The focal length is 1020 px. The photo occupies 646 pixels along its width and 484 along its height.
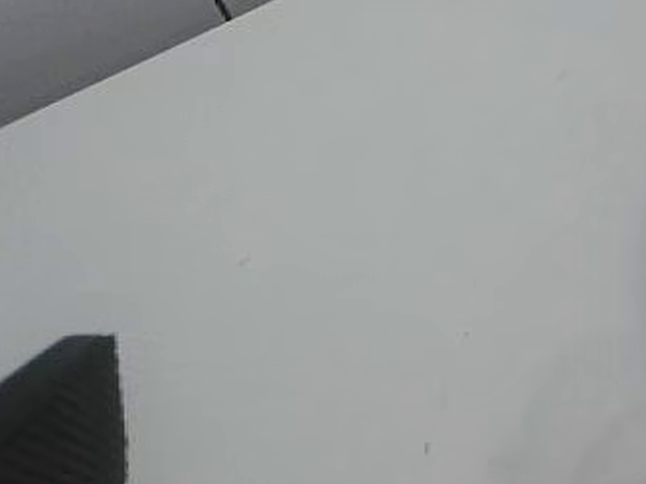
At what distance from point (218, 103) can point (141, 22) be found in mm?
105

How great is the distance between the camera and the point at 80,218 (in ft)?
1.420

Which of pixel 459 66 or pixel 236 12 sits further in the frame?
pixel 236 12

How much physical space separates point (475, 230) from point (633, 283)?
0.061m

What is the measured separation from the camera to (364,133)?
0.409 m

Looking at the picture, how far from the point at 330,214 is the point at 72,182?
120 millimetres

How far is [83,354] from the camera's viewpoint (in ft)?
0.382

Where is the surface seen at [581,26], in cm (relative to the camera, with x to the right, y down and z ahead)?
(10.4, -8.7, 40.1)

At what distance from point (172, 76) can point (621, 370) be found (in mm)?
242

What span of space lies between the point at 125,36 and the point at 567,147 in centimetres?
25.4

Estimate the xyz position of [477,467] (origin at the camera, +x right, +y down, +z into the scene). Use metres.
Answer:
(0.048, 0.070, 0.324)

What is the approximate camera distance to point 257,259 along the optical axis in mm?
393

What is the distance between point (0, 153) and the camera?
46.7 cm

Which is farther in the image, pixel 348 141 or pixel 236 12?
pixel 236 12

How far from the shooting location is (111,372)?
0.126 meters

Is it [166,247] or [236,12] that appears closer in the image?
[166,247]

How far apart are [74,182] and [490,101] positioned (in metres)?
0.178

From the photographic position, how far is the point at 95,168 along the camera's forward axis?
1.459 ft

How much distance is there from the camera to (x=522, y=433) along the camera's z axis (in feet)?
1.063

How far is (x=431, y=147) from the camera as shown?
0.395 metres

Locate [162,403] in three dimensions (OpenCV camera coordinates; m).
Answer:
(-0.055, 0.056, 0.373)
